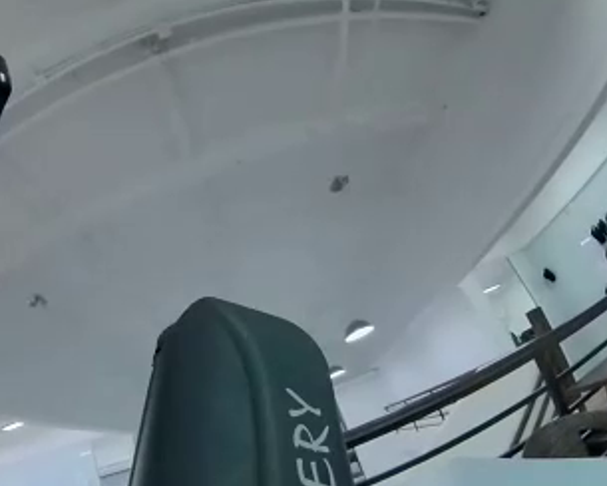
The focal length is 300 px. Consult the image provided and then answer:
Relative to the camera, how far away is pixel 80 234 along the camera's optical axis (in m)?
2.673

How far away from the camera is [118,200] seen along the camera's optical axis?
2707 millimetres

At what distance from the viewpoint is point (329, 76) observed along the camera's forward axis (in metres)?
2.925

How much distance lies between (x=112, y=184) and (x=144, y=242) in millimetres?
861

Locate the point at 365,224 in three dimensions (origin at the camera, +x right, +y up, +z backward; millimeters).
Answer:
(959, 309, -4909)

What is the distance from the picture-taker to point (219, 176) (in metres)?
3.168

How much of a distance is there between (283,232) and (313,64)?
2.117 m

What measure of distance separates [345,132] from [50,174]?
294.6cm

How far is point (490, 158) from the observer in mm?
3343

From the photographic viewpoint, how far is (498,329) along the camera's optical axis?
13.725 ft

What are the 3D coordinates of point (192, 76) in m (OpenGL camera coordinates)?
(-0.820, 1.380, -2.339)

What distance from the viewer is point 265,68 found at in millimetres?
2599

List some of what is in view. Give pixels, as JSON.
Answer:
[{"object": "case", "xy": [259, 483]}]

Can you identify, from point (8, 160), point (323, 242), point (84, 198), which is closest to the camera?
point (8, 160)

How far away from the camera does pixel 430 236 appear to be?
454.4cm

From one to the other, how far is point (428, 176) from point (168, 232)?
11.237 feet

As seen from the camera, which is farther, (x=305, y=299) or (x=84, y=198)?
(x=305, y=299)

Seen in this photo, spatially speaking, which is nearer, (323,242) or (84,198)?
(84,198)
